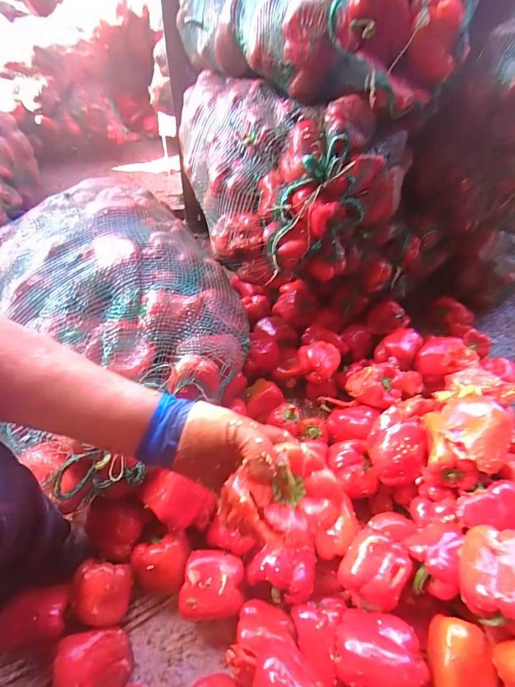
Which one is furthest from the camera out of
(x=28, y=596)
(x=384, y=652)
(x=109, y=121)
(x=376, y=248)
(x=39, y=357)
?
(x=109, y=121)

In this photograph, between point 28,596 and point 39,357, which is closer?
point 39,357

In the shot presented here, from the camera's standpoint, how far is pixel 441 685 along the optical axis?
43.2 cm

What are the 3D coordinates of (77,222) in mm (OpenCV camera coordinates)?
(-343, -231, 672)

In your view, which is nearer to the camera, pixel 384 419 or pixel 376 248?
pixel 384 419

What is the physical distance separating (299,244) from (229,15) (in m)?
0.492

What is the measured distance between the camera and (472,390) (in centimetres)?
65.7

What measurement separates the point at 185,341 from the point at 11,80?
1.290m

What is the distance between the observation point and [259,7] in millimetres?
637

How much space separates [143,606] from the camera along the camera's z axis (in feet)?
1.846

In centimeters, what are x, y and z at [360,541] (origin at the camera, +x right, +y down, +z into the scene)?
(15.1, 29.1, 51.6)

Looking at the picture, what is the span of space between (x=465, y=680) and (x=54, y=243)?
2.926 feet

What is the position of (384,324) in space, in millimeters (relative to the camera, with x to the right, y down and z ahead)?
(302, -44, 837)

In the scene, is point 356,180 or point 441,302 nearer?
point 356,180

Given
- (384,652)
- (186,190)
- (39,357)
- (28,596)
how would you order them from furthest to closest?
(186,190)
(28,596)
(384,652)
(39,357)

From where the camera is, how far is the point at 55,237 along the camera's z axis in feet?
2.147

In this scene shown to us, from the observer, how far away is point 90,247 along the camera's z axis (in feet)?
2.095

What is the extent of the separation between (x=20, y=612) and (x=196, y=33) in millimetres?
1115

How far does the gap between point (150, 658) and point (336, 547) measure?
32.7cm

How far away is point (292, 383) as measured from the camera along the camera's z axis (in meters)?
0.814

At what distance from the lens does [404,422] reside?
2.037ft

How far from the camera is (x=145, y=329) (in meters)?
0.576

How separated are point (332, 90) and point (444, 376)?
0.603 meters
